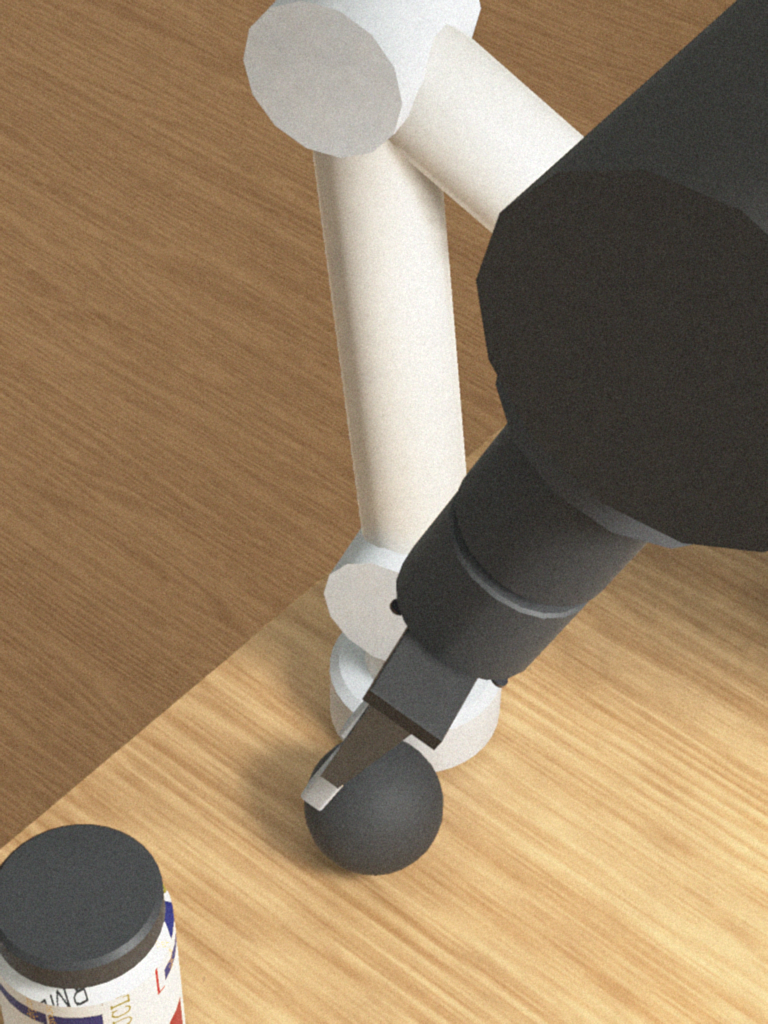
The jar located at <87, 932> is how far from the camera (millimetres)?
About 695 millimeters from the camera.
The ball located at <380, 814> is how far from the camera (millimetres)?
About 824 millimeters from the camera.
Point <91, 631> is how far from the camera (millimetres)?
About 1830 millimeters from the camera.
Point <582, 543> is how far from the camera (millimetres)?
About 534 millimeters from the camera.
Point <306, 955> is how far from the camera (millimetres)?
About 836 millimeters from the camera.
